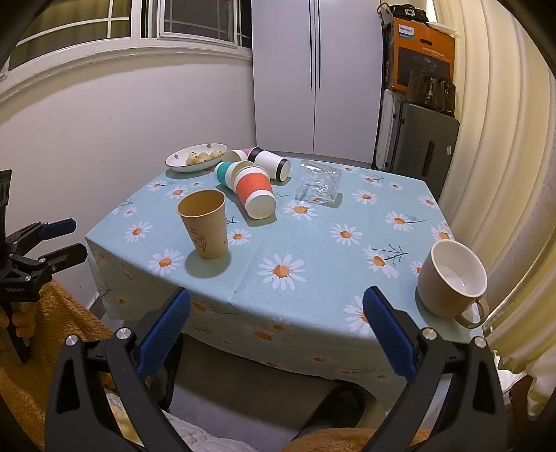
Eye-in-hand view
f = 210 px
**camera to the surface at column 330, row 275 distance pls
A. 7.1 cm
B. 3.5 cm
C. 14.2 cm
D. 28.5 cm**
D

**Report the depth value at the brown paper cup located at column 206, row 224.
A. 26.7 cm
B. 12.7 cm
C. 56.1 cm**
A

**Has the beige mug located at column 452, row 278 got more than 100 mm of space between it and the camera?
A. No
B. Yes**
B

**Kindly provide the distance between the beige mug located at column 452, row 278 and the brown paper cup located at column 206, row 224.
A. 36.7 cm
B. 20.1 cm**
A

